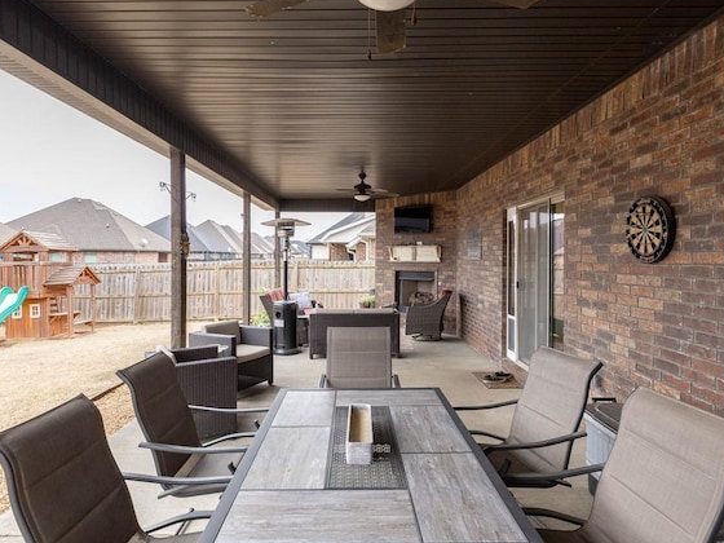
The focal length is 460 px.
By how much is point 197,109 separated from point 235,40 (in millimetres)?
1454

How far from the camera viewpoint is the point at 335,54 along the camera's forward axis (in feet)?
9.44

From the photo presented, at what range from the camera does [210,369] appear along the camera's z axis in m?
3.63

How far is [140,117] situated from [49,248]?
6372mm

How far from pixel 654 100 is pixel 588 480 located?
2392 mm

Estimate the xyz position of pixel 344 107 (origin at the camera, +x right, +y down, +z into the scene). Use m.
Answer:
(-0.14, -1.40, 3.91)

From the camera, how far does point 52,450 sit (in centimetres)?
139

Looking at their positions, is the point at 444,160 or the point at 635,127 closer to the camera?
the point at 635,127

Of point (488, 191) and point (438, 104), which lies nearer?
point (438, 104)

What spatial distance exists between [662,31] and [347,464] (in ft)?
9.12

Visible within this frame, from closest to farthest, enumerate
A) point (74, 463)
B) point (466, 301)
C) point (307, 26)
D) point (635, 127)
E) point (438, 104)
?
point (74, 463), point (307, 26), point (635, 127), point (438, 104), point (466, 301)

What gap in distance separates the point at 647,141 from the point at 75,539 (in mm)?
3468

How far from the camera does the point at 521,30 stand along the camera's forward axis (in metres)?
2.51

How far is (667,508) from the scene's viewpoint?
133 cm

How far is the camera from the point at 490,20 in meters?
2.41

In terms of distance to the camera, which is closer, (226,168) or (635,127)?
(635,127)

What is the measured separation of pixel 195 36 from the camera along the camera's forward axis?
263 cm

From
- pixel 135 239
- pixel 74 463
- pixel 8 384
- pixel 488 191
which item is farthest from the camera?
pixel 135 239

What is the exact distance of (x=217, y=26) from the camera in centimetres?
251

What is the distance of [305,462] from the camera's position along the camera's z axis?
1665mm

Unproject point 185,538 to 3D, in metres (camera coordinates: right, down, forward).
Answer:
(-0.64, 0.98, 1.70)

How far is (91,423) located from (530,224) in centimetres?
488

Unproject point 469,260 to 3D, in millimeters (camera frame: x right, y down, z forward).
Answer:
(1854, -188, 7727)
